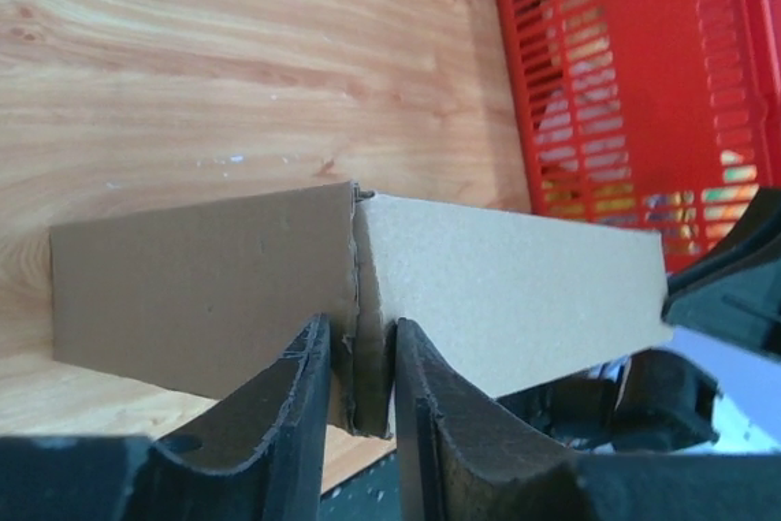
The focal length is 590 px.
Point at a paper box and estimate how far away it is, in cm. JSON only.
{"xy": [192, 285], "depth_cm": 19.5}
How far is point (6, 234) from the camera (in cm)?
25.1
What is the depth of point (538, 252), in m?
0.225
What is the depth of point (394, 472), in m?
0.423
